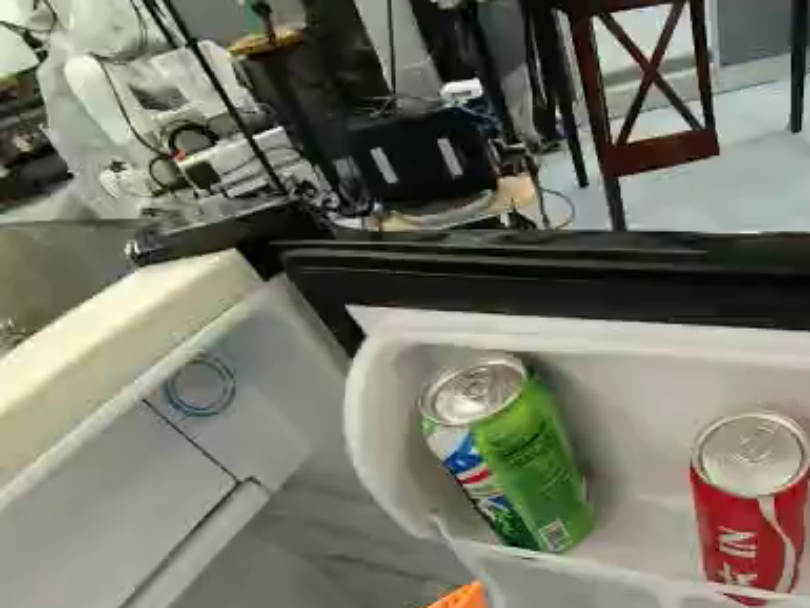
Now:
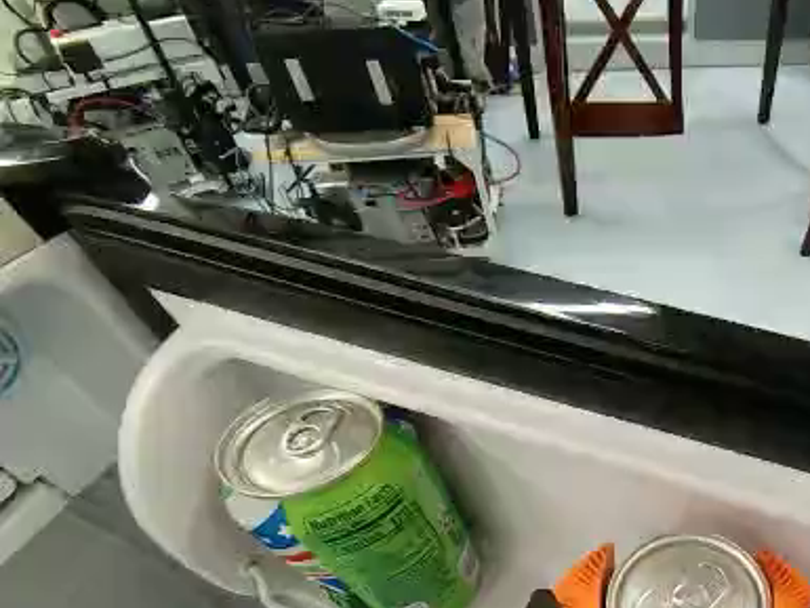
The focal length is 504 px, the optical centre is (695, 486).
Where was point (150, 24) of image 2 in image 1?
[255, 138]
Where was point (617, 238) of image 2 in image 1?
hidden
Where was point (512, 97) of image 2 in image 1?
[560, 152]
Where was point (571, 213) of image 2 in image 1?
hidden
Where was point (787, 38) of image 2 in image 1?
out of view
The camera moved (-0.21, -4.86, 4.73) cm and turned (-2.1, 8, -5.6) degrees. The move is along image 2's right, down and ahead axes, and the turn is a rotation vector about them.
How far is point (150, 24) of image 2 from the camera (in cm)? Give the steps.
Match in image 1: (255, 138)
Lens distortion: too large to triangulate
Depth by eye ≈ 133.0 cm
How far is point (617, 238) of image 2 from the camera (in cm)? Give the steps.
Match in image 1: hidden, so can't triangulate
Depth by eye ≈ 172.8 cm
